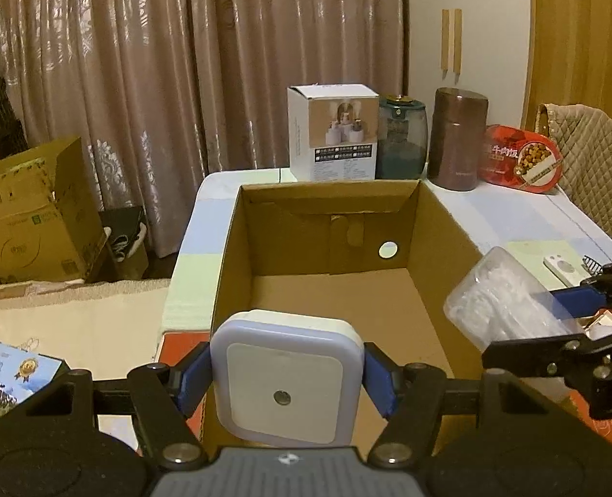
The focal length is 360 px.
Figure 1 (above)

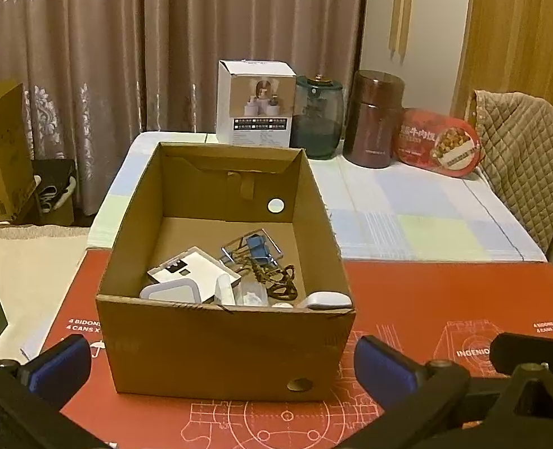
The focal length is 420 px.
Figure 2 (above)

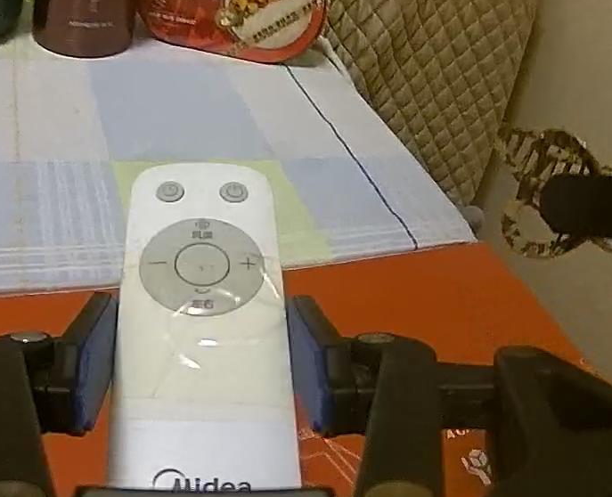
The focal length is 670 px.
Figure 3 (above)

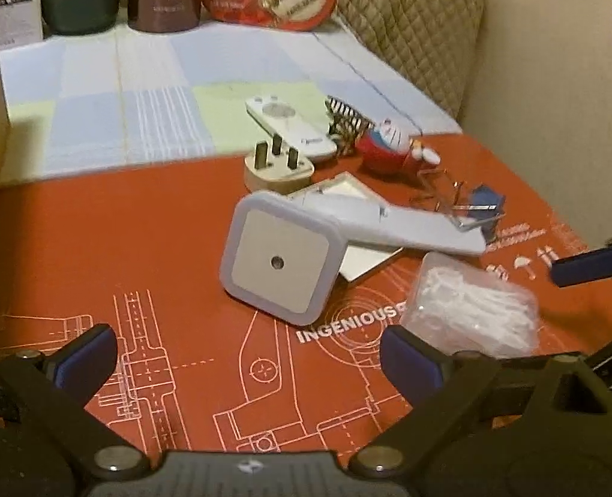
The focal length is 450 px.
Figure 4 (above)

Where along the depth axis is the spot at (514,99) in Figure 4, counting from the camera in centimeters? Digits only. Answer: 92.2
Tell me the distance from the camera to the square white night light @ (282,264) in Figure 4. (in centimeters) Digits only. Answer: 24.7
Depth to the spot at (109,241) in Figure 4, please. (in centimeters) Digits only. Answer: 28.2
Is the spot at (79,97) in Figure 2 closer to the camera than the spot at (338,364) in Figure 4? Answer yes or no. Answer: No
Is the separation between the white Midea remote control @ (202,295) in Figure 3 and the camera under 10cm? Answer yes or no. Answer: No
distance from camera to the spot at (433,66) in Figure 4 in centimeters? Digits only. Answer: 88.6
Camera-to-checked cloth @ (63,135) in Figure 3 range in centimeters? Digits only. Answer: 53.1
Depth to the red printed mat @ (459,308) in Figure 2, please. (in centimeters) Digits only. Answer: 54.6
